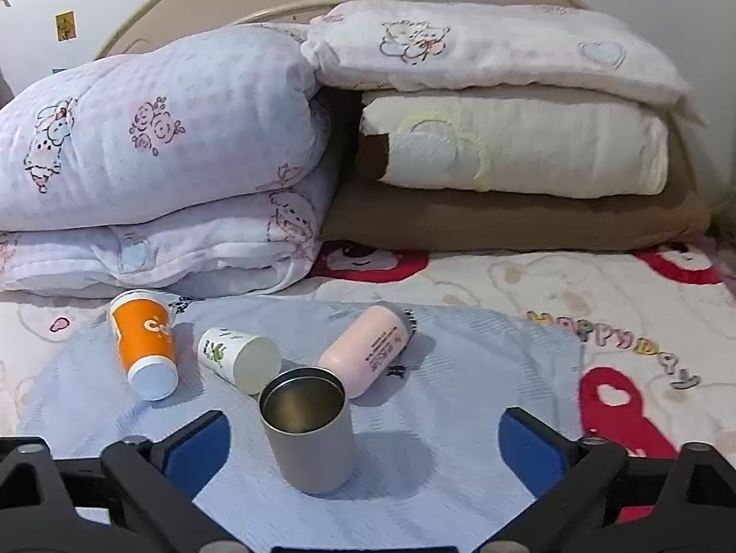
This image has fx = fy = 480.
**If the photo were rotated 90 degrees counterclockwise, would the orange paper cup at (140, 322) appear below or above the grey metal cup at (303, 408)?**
below

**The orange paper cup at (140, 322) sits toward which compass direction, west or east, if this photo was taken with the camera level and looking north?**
west

